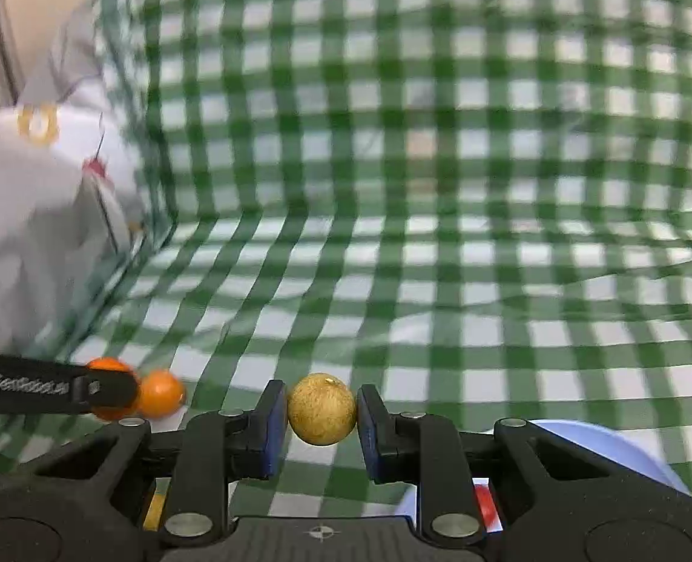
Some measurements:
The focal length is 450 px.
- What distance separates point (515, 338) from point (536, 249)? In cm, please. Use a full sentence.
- The distance separating point (515, 338) and point (536, 249) is roughly 13.5 centimeters.
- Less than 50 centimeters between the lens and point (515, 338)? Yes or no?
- yes
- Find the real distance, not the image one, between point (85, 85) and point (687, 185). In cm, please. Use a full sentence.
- A string stretched from point (85, 85) to point (687, 185) would measure 81.5 centimeters.
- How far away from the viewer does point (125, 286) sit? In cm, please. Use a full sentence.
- The depth of point (125, 286) is 48.9 centimeters.
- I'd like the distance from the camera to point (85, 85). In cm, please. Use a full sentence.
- The picture puts point (85, 85) at a depth of 50.9 centimeters.
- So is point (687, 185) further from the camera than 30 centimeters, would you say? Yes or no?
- yes
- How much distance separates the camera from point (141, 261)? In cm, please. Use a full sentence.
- In camera coordinates, point (141, 261) has a depth of 52.4 centimeters.
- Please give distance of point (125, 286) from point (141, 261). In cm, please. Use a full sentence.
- Point (125, 286) and point (141, 261) sit about 4.7 centimeters from each other.
